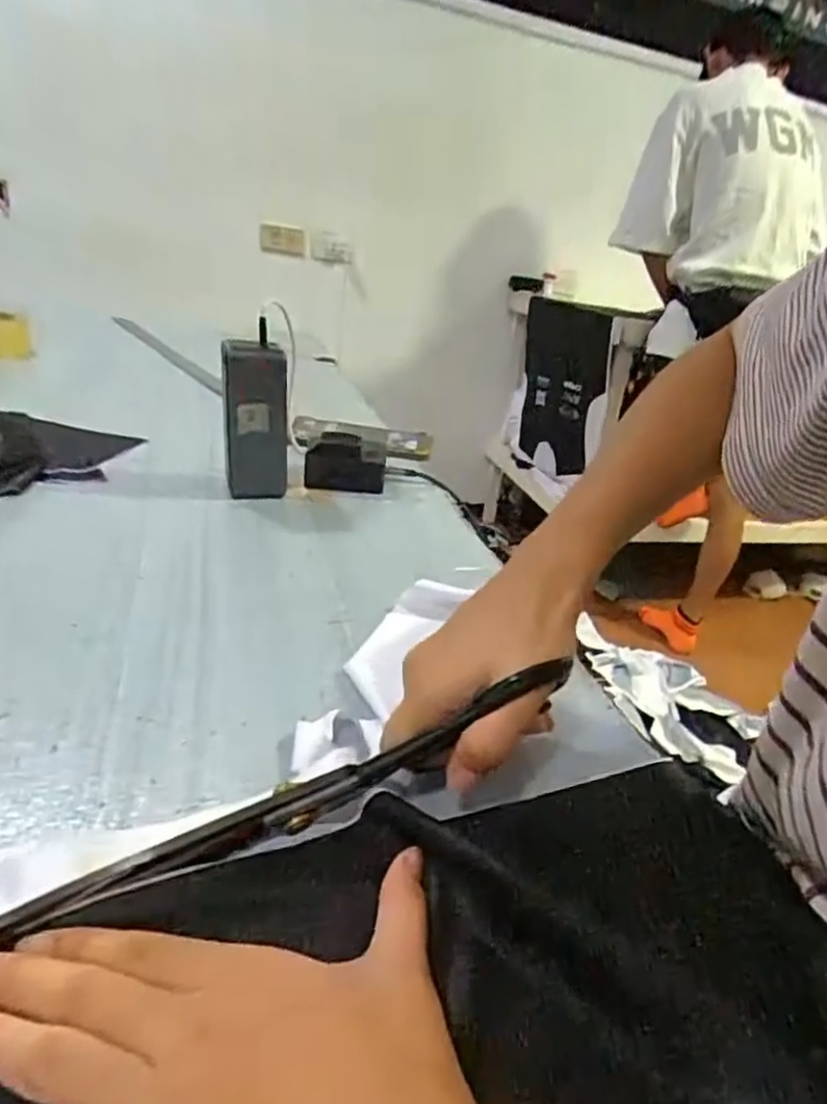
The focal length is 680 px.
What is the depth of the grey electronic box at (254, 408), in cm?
58.9
